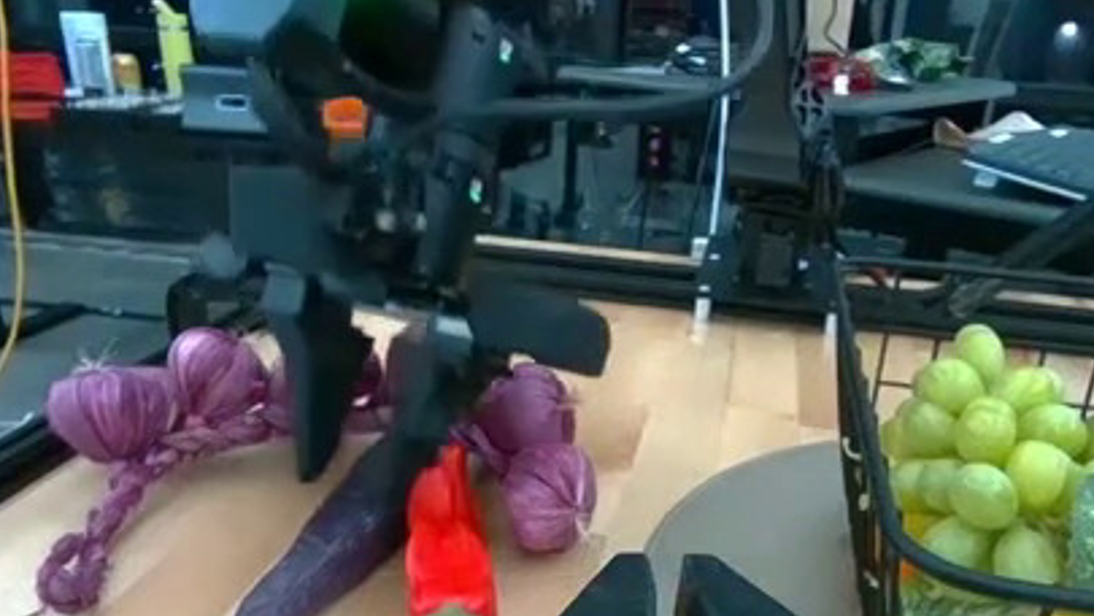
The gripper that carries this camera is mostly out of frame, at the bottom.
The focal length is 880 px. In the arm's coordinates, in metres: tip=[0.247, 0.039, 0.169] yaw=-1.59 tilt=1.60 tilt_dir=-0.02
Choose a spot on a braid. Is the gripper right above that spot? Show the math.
Braid: pixel (158, 393)
Spot straight below the gripper: below the image
Error right in the image ≈ -0.222 m
Error up in the image ≈ 0.324 m
Image right, in the arm's axes = (cos(yaw), sin(yaw)) = (cos(-1.59), sin(-1.59)) = (-0.019, -1.000)
Image up, in the arm's axes = (-sin(yaw), cos(yaw)) = (1.000, -0.019)
Move = error right × image right + error up × image up = -0.222 × (-0.019, -1.000) + 0.324 × (1.000, -0.019) = (0.328, 0.216) m
Goal = tip + move = (0.247, 0.039) + (0.328, 0.216) = (0.575, 0.255) m
Length of the move = √(0.328² + 0.216²) = 0.393 m
Lined up (within 0.02 m)? 0.393 ≥ 0.02, so no
